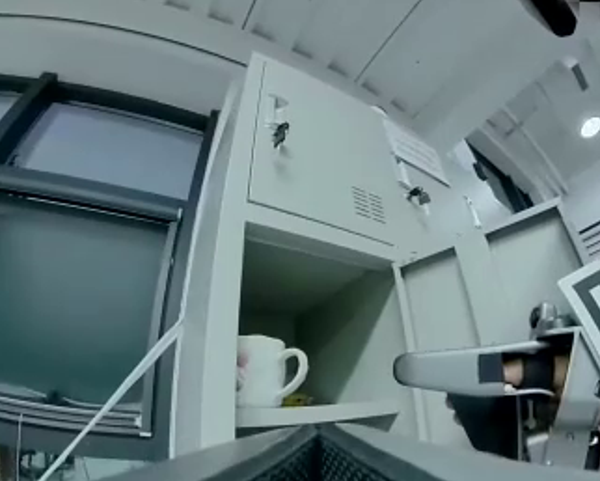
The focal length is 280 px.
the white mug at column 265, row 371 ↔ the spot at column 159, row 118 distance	1613 mm
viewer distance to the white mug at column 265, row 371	314 mm
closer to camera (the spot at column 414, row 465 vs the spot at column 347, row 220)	The spot at column 414, row 465
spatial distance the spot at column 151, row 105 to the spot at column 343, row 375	1641 mm
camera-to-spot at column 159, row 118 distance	1466 mm
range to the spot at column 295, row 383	315 mm
